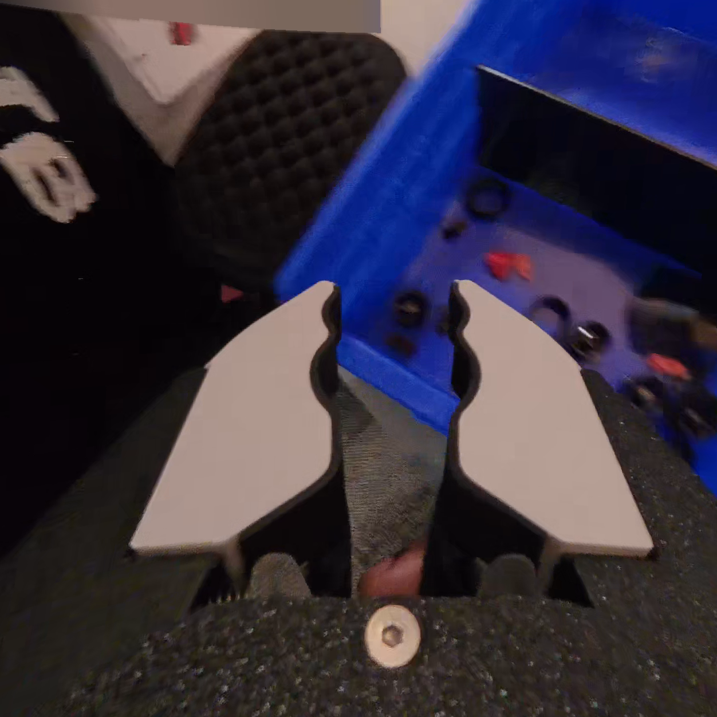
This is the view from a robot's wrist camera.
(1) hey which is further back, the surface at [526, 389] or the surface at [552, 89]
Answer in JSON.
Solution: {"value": "surface at [552, 89]"}
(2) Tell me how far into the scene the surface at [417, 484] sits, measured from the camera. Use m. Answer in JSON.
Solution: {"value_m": 0.335}
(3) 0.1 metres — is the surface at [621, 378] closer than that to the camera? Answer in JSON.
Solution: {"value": false}
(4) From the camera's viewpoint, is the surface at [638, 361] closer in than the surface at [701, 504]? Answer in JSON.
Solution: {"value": false}
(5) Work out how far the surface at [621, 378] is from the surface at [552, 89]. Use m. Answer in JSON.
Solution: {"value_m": 0.181}
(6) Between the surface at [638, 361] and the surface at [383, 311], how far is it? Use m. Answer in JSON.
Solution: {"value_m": 0.142}
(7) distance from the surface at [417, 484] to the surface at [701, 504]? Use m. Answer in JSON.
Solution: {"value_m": 0.276}
